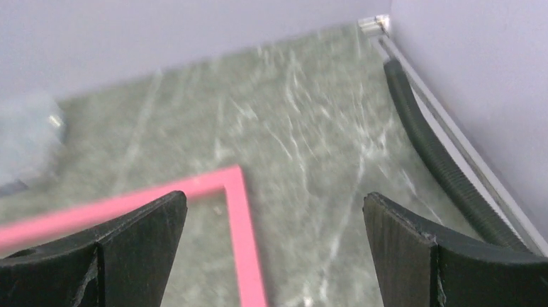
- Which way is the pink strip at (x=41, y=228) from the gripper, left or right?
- Measured against the claw, the pink strip at (x=41, y=228) lies left.
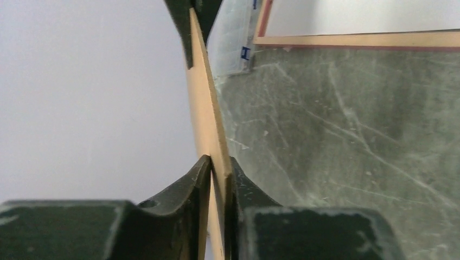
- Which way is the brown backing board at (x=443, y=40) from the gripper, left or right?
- Measured against the claw, the brown backing board at (x=443, y=40) lies right.
